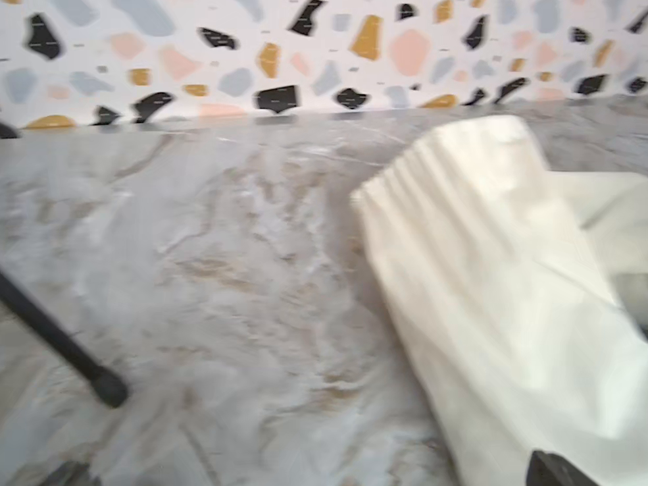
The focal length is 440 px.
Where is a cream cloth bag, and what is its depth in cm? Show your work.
Position in the image: (538, 368)
Edge pixels: (452, 454), (638, 329)
Size in the image = sqrt((638 - 452)**2 + (454 - 329)**2) = 224 px
Physical size ~ 13.2 cm
Distance = focal length * physical size / size in the image = 440 * 13.2 / 224 = 25.9 cm
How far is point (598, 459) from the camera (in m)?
0.240
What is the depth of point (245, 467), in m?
0.281
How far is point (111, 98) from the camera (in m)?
0.469
